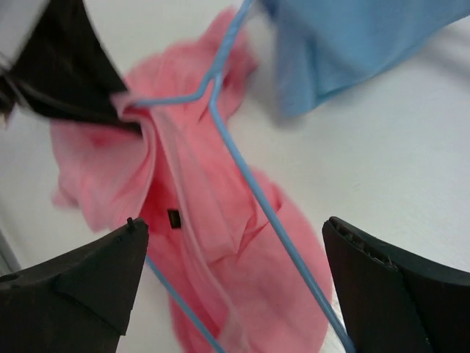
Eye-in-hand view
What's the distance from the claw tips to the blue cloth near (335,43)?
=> 18.8 centimeters.
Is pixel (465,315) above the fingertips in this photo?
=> No.
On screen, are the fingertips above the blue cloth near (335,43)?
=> No.
